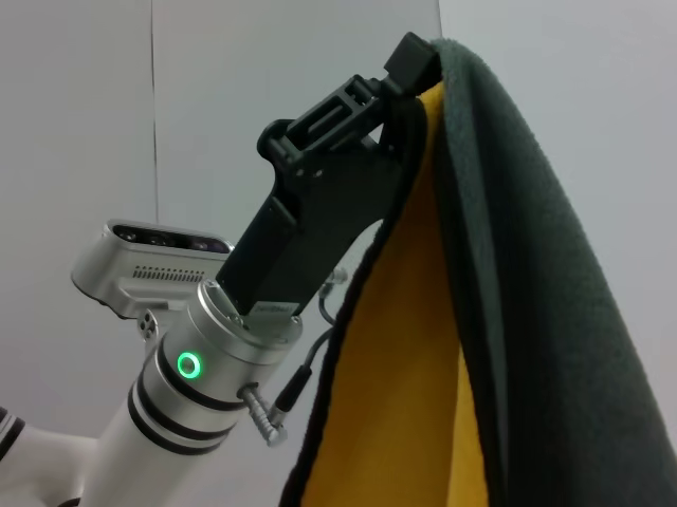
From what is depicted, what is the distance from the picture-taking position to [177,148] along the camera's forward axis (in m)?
0.709

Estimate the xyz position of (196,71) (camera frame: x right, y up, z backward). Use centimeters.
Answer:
(-16.8, 20.7, -72.6)

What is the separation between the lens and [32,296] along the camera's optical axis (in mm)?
636

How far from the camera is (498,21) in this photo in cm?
75.0

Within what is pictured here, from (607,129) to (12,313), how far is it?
592 mm

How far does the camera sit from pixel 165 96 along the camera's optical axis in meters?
0.708

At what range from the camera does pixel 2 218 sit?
0.630m

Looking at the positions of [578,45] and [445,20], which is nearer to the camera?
[578,45]

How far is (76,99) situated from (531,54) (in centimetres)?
48.2

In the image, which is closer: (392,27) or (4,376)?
(4,376)

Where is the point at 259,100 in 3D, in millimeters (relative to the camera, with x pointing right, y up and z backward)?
(-101, 182, -756)

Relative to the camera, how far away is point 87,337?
65.5 cm

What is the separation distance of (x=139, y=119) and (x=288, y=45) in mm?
206

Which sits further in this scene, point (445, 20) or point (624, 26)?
point (445, 20)

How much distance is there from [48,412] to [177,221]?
23.0 cm

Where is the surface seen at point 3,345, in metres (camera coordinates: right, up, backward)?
(-0.329, -0.088, -0.623)

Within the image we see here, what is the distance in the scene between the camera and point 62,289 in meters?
0.648

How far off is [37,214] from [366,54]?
1.442 feet

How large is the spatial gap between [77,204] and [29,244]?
61mm

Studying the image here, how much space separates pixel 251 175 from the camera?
74.3 cm

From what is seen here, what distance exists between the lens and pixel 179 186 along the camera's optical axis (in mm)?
706
